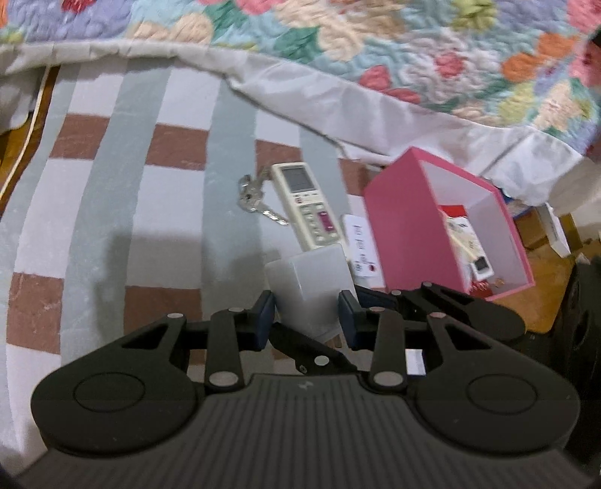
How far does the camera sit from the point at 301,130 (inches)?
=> 15.8 inches
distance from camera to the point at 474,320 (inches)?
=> 5.6 inches
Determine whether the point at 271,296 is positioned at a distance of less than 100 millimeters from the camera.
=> No
